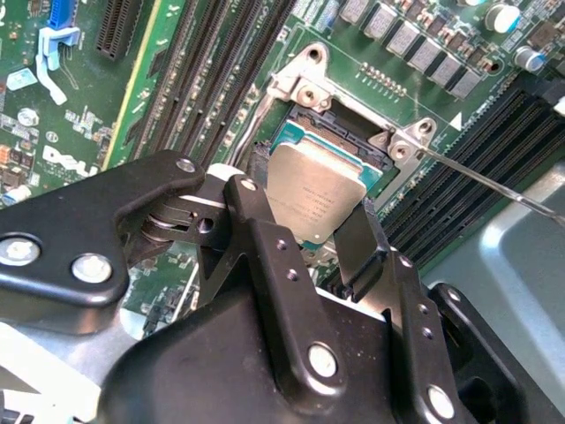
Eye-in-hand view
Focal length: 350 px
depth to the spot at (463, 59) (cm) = 13.1
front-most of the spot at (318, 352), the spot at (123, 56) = spot at (318, 352)
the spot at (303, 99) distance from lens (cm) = 13.6
